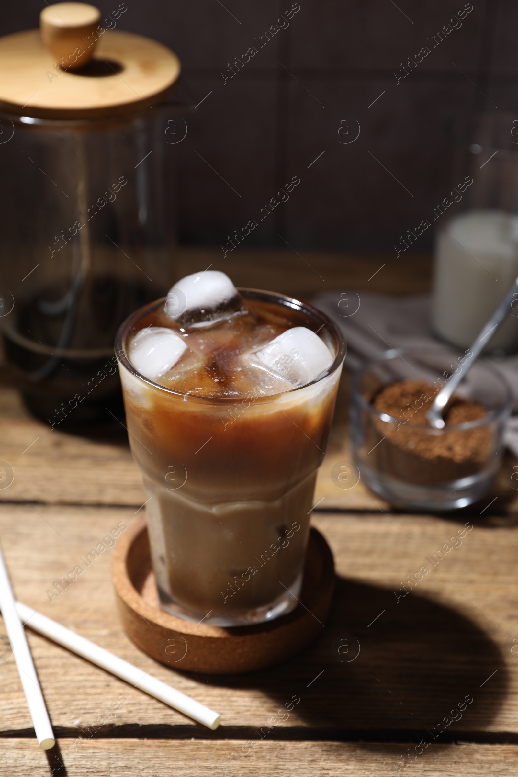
How much distance separates the camera from the second white paper straw at column 117, row 667, in cm?
around 50.9 cm
Check whether the small glass bowl lies at a greater depth than the ice cube at column 294, row 356.
yes
I'd like the distance from the camera to point column 191, row 588. Measure in cm.
around 51.4 cm
Of point column 27, row 255 and the iced coffee drink, which lies nearer to the camera?
the iced coffee drink
What distance is point column 102, row 563 from the camera at, in cm?
around 56.9 cm
what is distance of the round wooden coaster at column 209, row 638 to the camera
Measure in cm.
around 50.3 cm
